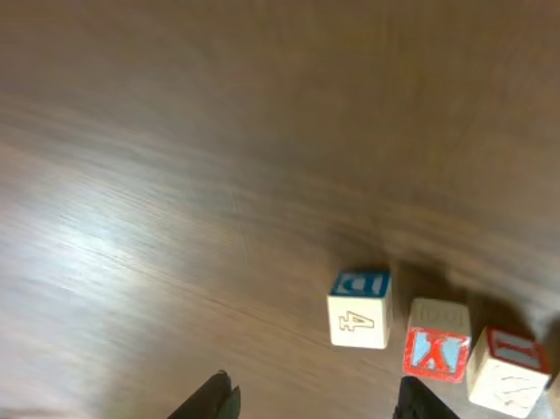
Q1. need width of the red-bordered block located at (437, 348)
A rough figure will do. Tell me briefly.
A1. It measures about 0.03 metres.

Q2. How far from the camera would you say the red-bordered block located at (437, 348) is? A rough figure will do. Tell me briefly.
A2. It's 0.22 metres away.

